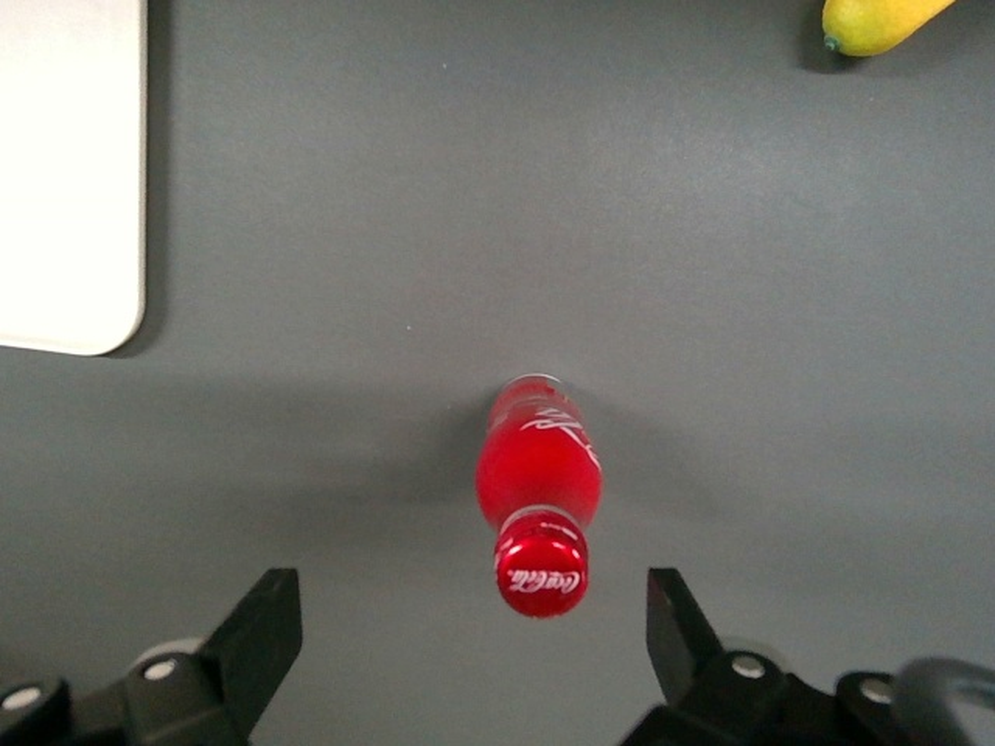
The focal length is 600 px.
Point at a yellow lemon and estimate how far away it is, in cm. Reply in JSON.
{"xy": [862, 27], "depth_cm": 28.4}
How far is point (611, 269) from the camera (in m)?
0.338
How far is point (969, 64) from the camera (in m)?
0.315
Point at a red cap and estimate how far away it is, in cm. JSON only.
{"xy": [540, 552], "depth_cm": 16.9}
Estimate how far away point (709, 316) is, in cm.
34.1
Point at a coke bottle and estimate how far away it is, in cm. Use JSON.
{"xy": [537, 467], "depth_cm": 21.7}
